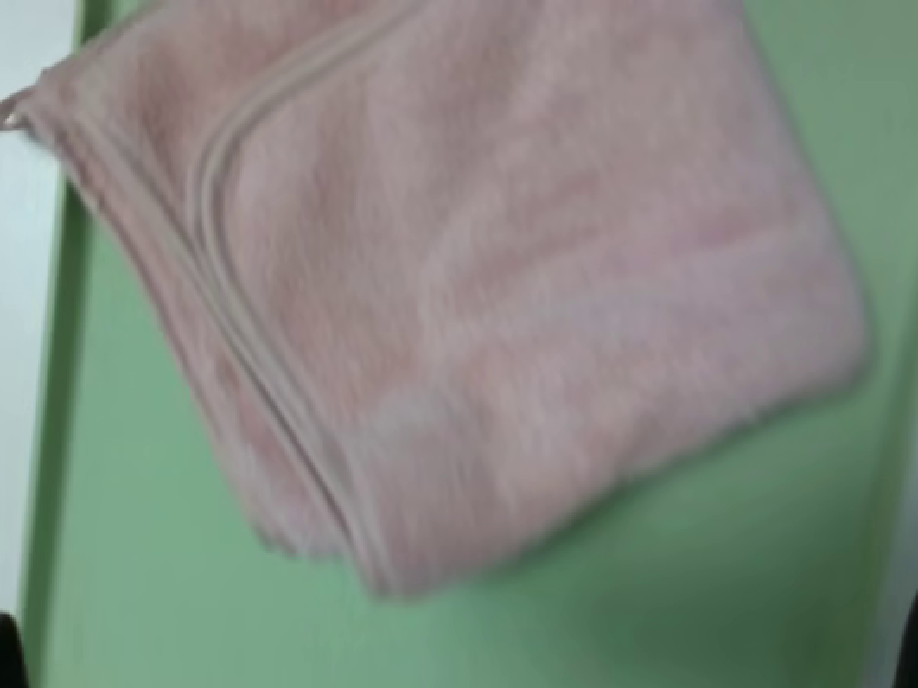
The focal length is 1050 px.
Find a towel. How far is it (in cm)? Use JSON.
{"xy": [474, 258], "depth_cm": 30.3}
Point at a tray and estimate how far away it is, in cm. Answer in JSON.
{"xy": [650, 675], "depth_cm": 35.0}
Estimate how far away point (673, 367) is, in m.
0.302
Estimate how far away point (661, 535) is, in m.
0.344
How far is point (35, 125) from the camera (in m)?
0.325
